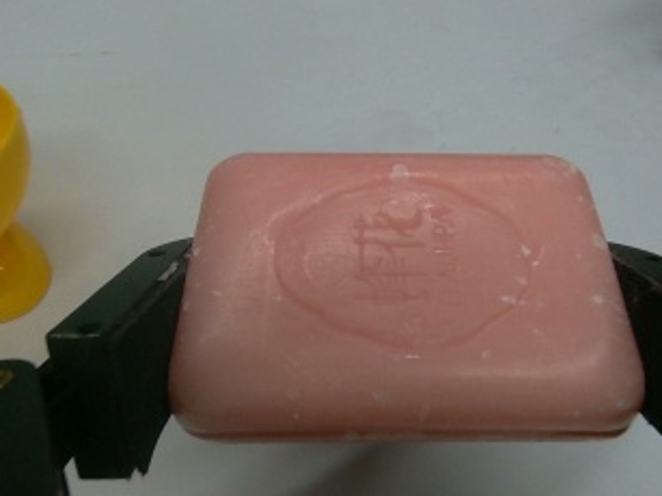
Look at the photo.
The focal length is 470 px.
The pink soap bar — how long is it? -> about 7.2 centimeters
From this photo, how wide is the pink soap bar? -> about 4.9 centimeters
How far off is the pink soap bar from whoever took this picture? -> about 7.4 centimeters
